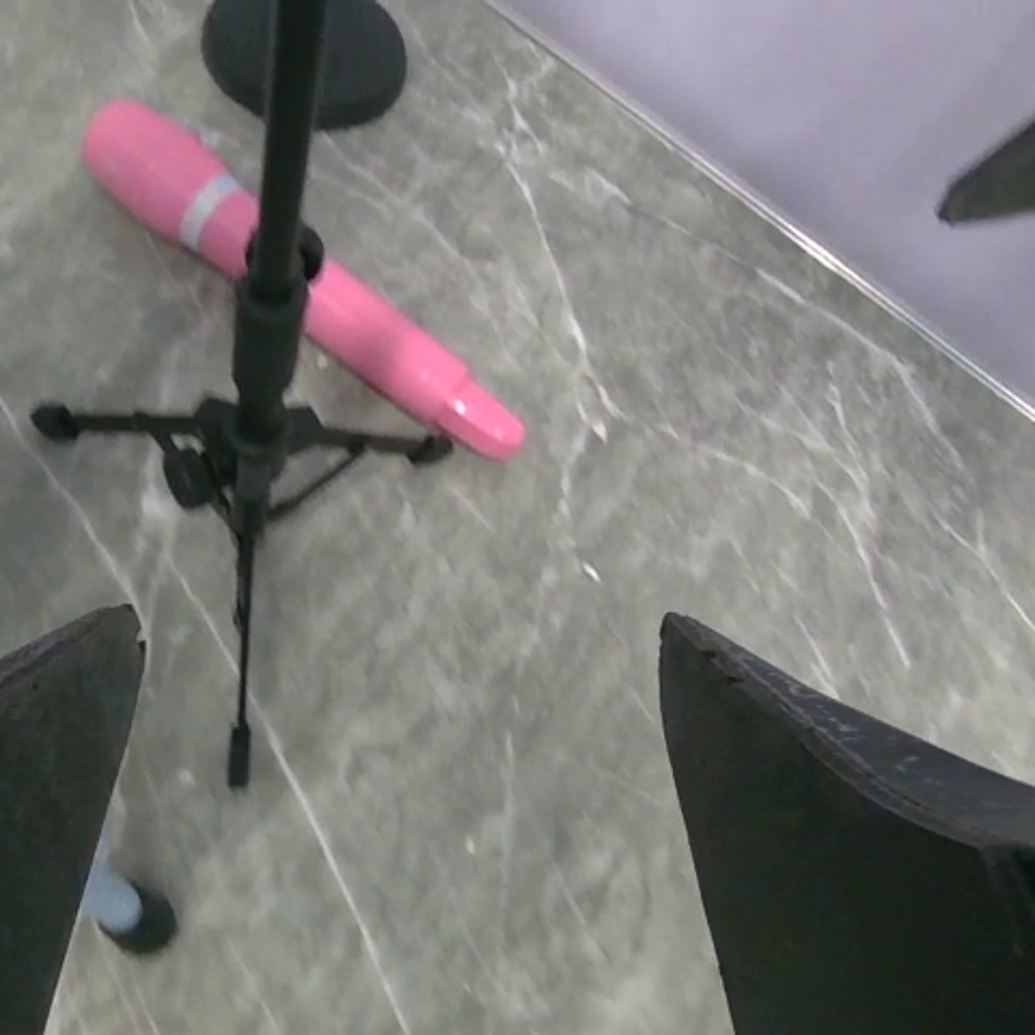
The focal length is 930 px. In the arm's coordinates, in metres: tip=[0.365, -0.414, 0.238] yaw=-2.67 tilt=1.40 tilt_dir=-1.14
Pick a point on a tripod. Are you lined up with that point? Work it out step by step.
Tripod: at (229, 443)
Spot straight below the gripper: (284, 858)
Gap right in the image ≈ -0.035 m
Gap up in the image ≈ 0.108 m
Image right, in the arm's axes = (cos(yaw), sin(yaw)) = (cos(-2.67), sin(-2.67)) = (-0.891, -0.454)
Image up, in the arm's axes = (-sin(yaw), cos(yaw)) = (0.454, -0.891)
Move = gap right * image right + gap up * image up = -0.035 * (-0.891, -0.454) + 0.108 * (0.454, -0.891) = (0.080, -0.080) m
Target = tip + move = (0.365, -0.414) + (0.080, -0.080) = (0.445, -0.494) m
Length of the move = sqrt(0.080^2 + (-0.080)^2) = 0.113 m
Lined up (within 0.02 m)? 0.113 >= 0.02, so no
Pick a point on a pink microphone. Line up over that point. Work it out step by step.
Pink microphone: at (158, 171)
Spot straight below the gripper: (284, 858)
Gap right in the image ≈ -0.082 m
Gap up in the image ≈ 0.272 m
Image right, in the arm's axes = (cos(yaw), sin(yaw)) = (cos(-2.67), sin(-2.67)) = (-0.891, -0.454)
Image up, in the arm's axes = (-sin(yaw), cos(yaw)) = (0.454, -0.891)
Move = gap right * image right + gap up * image up = -0.082 * (-0.891, -0.454) + 0.272 * (0.454, -0.891) = (0.197, -0.205) m
Target = tip + move = (0.365, -0.414) + (0.197, -0.205) = (0.562, -0.619) m
Length of the move = sqrt(0.197^2 + (-0.205)^2) = 0.284 m
Lined up already (within 0.02 m)? 0.284 >= 0.02, so no
